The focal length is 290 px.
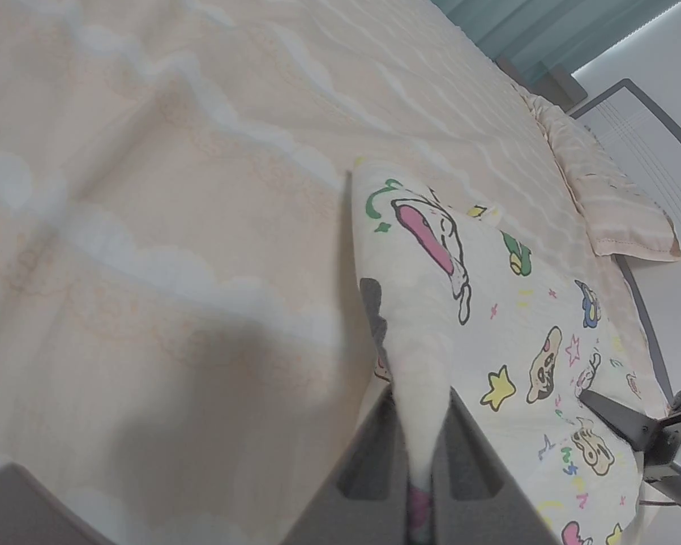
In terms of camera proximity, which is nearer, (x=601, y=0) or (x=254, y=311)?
(x=254, y=311)

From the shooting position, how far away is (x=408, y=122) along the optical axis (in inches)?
8.37

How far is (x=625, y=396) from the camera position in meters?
0.166

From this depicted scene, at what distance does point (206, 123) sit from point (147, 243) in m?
0.060

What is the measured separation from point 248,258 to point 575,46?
1.849m

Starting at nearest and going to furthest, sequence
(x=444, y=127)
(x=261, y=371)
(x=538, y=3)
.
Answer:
(x=261, y=371)
(x=444, y=127)
(x=538, y=3)

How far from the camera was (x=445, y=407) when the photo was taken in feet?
0.236

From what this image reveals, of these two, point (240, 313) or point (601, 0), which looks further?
point (601, 0)

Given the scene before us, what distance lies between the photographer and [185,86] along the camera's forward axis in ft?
0.379

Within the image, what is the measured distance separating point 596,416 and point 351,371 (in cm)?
20.4

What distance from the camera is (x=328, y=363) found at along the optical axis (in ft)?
0.353

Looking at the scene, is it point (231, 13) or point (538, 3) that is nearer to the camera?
point (231, 13)

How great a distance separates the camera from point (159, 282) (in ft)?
0.299

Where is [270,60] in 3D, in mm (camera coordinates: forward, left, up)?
(150, 48, 122)

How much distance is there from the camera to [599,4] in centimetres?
66.2

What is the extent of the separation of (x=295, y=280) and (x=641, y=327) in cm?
93.0

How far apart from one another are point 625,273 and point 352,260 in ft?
3.243

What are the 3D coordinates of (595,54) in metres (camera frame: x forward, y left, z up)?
(0.871, -1.259, 1.129)

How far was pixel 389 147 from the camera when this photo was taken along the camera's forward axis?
182 mm

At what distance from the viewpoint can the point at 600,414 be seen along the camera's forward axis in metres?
0.159

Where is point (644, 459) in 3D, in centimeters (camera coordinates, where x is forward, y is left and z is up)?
(12.6, -21.3, -15.6)

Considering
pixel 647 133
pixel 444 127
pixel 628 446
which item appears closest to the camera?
pixel 628 446

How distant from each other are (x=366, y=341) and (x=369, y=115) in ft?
0.493
